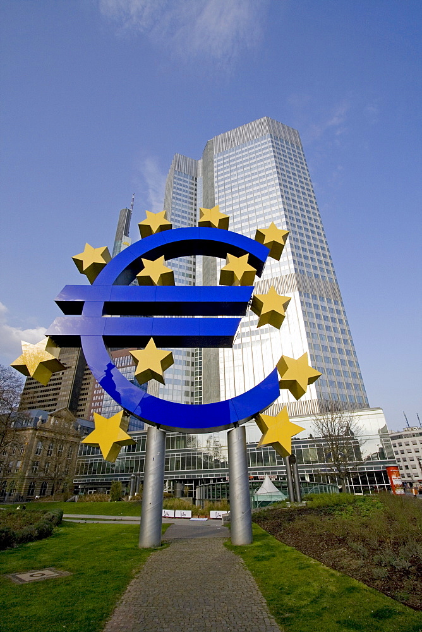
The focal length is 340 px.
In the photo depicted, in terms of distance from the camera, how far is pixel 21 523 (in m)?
15.7

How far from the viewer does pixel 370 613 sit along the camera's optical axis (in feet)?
18.4

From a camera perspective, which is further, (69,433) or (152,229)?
(69,433)

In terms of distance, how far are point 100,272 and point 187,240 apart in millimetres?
3819

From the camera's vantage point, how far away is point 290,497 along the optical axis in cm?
2180

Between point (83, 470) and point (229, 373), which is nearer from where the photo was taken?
point (83, 470)

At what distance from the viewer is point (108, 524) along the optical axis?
19906mm

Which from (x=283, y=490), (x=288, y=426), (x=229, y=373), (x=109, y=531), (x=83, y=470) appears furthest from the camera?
(x=229, y=373)

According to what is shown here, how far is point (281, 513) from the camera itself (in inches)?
683

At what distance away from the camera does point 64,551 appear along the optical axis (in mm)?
11500

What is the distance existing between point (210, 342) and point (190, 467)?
42.7 metres

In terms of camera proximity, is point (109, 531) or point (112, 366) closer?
point (112, 366)

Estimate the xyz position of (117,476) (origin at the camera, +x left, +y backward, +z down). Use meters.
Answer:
(14.48, -52.47, 24.72)

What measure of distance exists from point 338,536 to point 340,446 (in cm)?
3058

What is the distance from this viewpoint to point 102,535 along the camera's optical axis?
49.3 ft

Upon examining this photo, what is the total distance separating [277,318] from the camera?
12758 mm

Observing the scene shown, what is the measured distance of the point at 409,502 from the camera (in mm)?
12953

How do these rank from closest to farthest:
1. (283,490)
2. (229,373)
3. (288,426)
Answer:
1. (288,426)
2. (283,490)
3. (229,373)

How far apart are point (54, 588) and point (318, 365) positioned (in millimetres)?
62570

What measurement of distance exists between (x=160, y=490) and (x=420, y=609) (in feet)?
27.2

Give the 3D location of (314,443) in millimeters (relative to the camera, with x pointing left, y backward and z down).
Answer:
(-14177, -46656, 17472)

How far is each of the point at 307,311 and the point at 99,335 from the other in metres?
62.5

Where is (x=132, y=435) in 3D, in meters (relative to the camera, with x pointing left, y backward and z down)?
(12.39, -54.00, 18.92)
